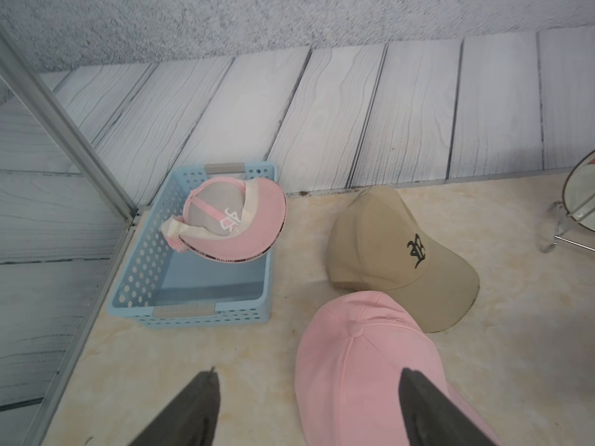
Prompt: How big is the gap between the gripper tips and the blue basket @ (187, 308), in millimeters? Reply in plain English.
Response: Measured from the fingertips, the blue basket @ (187, 308) is 280 mm away.

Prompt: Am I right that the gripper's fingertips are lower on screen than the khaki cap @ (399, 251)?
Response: Yes.

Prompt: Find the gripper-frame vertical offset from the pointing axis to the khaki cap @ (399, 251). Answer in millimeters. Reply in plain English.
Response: The up/down offset of the khaki cap @ (399, 251) from the tool axis, in the gripper frame, is 92 mm down.

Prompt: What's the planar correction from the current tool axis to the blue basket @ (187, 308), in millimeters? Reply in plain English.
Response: In the end effector's frame, pointing the fingers straight at the blue basket @ (187, 308) calls for a shift of 150 mm to the left and 140 mm down.

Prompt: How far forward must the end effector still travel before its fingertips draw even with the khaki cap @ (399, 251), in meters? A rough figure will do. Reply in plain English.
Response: Counting only the direction the gripper points, the khaki cap @ (399, 251) is ahead of the jaw tips by 0.25 m.

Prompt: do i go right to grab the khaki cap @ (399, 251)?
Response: yes

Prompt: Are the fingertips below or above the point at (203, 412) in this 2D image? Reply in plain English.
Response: In the 2D image, the fingertips are above the point at (203, 412).

